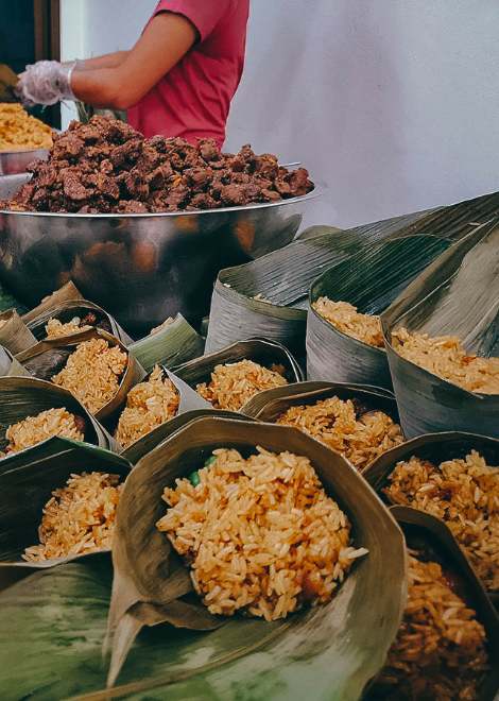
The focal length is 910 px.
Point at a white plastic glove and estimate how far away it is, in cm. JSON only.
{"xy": [46, 83], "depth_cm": 225.3}
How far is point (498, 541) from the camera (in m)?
0.914
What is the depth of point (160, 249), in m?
1.316
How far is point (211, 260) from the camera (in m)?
1.368
